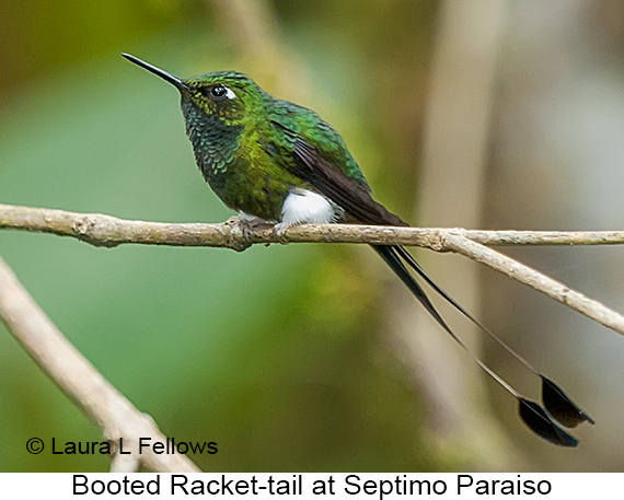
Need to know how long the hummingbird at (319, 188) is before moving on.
About 106 millimeters.
